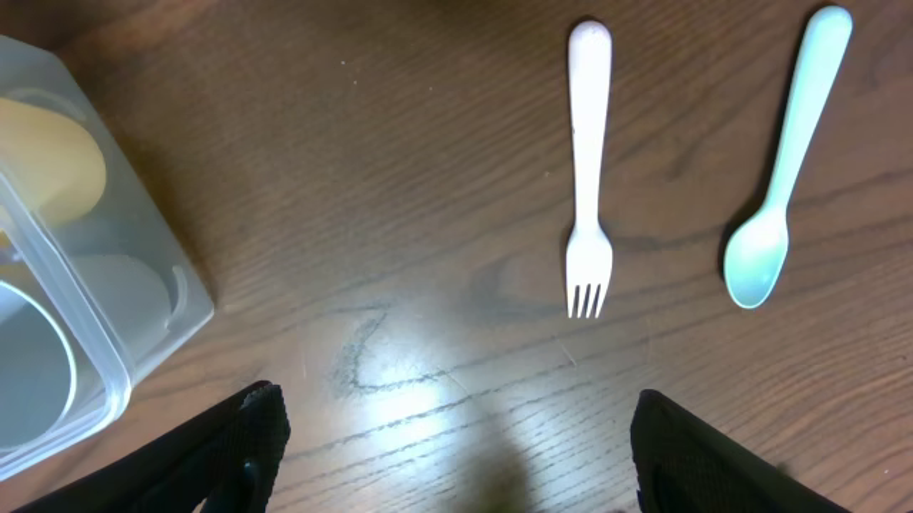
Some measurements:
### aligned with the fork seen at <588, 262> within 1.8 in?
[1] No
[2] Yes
[1] No

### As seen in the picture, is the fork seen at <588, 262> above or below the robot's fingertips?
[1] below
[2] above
[2] above

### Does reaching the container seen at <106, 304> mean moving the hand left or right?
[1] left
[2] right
[1] left

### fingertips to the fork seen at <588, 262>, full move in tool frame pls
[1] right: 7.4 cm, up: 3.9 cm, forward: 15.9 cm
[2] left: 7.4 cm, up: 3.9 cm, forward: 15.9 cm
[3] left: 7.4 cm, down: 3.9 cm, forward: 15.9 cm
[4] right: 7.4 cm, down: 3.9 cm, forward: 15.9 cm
[4] right: 7.4 cm, down: 3.9 cm, forward: 15.9 cm

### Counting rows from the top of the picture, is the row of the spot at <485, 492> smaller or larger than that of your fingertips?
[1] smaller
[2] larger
[2] larger

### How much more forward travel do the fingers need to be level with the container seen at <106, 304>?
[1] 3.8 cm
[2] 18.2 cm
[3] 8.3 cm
[3] 8.3 cm

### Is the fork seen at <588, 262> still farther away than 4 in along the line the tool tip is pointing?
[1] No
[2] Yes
[2] Yes

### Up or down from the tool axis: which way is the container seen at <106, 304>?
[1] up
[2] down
[2] down

